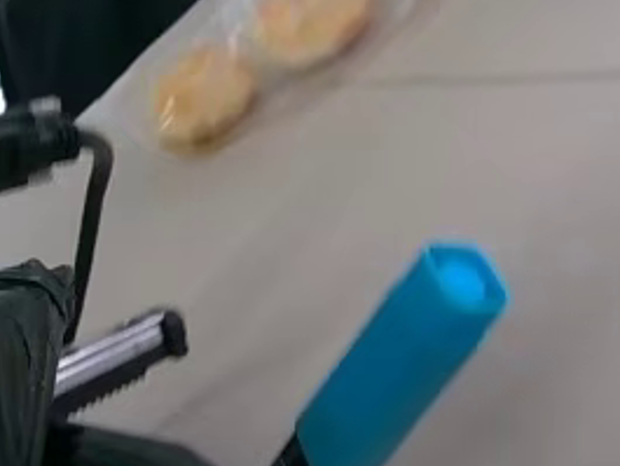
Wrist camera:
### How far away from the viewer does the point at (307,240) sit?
36.2 centimeters.

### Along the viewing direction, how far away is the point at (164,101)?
49.8 centimeters.

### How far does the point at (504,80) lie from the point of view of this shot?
36.8 centimeters.

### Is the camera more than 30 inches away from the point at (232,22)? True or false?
False.

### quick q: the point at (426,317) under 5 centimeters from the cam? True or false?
False.

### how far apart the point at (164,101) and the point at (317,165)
12.5 centimeters.

